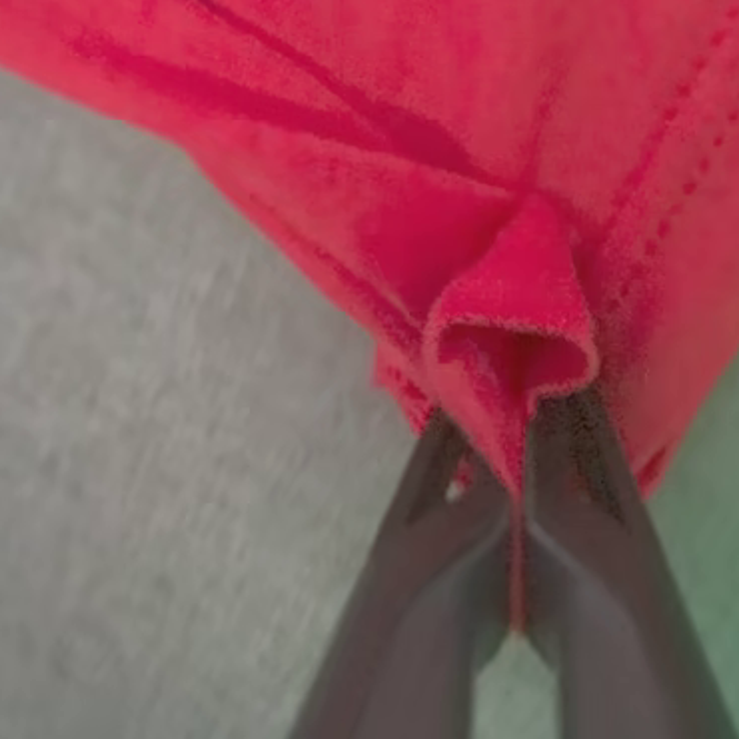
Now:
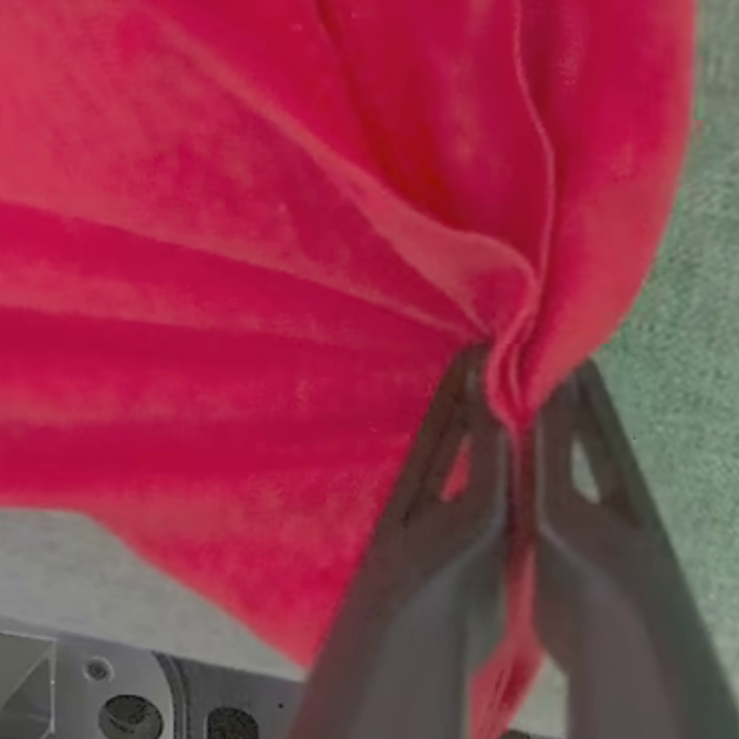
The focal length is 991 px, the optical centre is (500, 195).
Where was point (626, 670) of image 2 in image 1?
on the gripper
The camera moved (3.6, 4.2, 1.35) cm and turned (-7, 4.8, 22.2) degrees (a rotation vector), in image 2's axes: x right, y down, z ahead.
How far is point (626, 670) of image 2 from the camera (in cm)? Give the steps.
In image 1: it moves with the camera, so can't triangulate
Depth ≈ 6.2 cm
